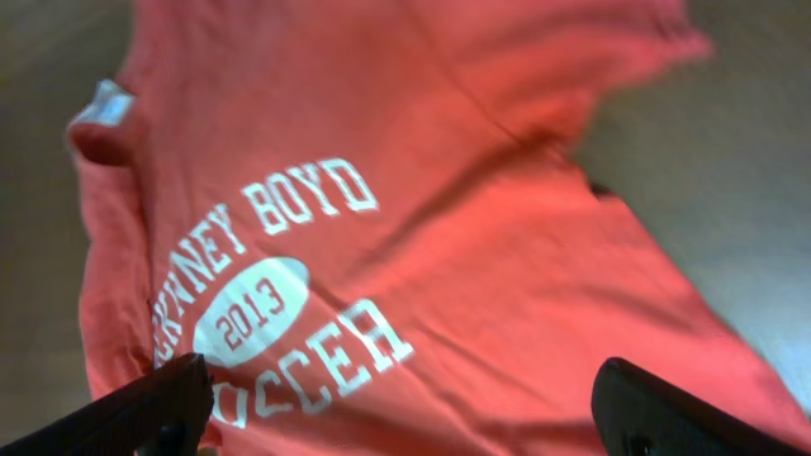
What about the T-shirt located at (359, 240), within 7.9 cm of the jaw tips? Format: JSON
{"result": false}
